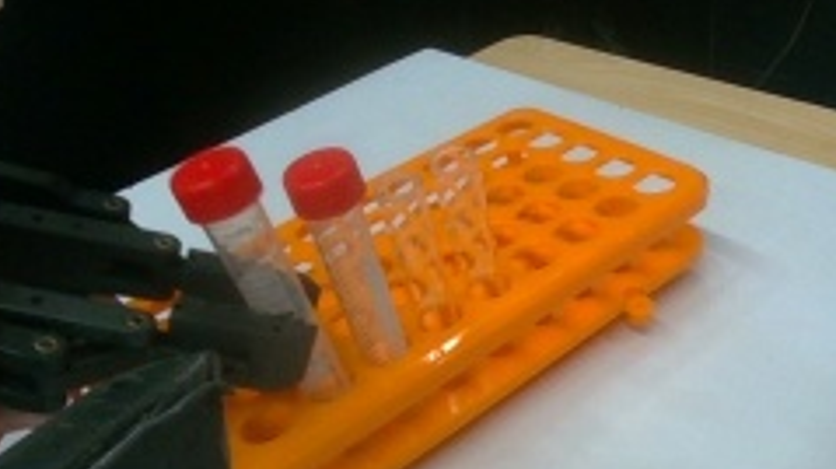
- closer one? the red cap located at [323, 180] / the orange rack
- the red cap
- gripper aperture needed for the red cap located at [323, 180]? A rough figure will do.
- 19 millimetres
- Distance between the orange rack located at [596, 201] and the red cap located at [323, 180] please
A rough figure will do.
- 137 millimetres
